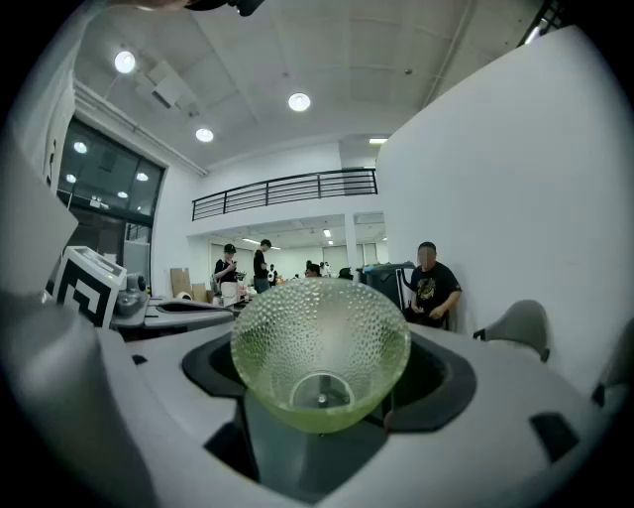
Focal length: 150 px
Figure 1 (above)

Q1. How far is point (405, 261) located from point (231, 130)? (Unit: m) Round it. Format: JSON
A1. {"value_m": 6.2}

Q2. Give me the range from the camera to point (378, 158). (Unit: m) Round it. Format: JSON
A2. {"value_m": 3.3}

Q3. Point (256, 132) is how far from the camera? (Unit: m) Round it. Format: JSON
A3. {"value_m": 3.9}

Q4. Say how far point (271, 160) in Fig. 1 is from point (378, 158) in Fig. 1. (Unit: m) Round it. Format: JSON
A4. {"value_m": 3.3}

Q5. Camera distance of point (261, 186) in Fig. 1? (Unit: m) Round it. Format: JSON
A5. {"value_m": 4.2}

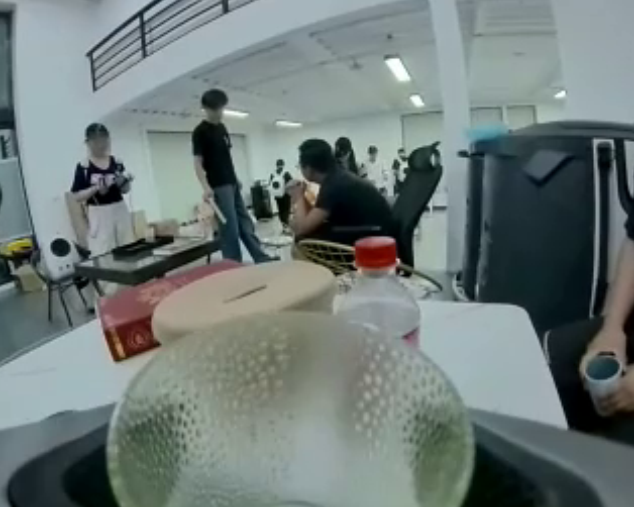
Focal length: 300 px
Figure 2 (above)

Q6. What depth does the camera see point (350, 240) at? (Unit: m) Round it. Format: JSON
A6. {"value_m": 1.6}

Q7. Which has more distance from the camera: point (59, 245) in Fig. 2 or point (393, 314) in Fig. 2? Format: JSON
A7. {"value": "point (59, 245) in Fig. 2"}

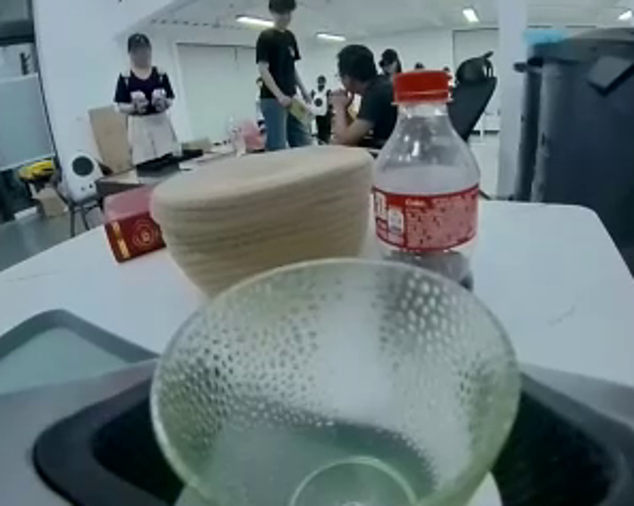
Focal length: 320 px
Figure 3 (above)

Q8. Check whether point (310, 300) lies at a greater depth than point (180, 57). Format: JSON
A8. {"value": false}

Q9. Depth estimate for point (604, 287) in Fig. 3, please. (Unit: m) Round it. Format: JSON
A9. {"value_m": 0.2}

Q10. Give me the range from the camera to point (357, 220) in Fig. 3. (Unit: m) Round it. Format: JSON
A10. {"value_m": 0.3}

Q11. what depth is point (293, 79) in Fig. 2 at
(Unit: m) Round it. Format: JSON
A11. {"value_m": 4.4}

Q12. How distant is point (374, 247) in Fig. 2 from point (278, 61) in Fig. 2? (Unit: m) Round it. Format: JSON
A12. {"value_m": 4.3}

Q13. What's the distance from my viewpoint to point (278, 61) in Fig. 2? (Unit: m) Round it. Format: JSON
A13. {"value_m": 3.6}

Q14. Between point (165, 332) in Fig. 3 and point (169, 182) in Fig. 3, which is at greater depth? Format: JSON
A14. {"value": "point (169, 182) in Fig. 3"}

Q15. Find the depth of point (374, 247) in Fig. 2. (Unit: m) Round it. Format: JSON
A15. {"value_m": 0.2}

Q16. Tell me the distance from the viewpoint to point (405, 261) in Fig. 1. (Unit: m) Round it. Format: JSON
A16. {"value_m": 2.5}

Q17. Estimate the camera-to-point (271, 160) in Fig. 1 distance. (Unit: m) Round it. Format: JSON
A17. {"value_m": 4.3}

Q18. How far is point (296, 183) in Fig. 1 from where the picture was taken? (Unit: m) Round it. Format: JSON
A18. {"value_m": 4.0}

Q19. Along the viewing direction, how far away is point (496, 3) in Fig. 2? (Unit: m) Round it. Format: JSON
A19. {"value_m": 2.1}

